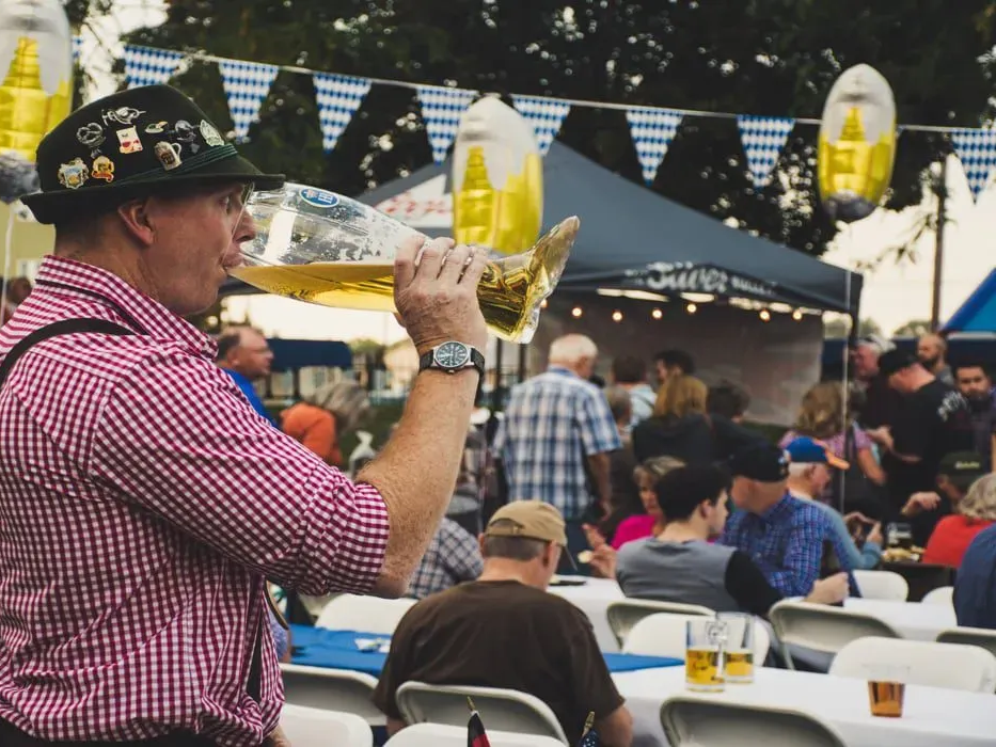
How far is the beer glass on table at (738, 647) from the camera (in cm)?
513.3
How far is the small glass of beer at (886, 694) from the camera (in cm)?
461.7
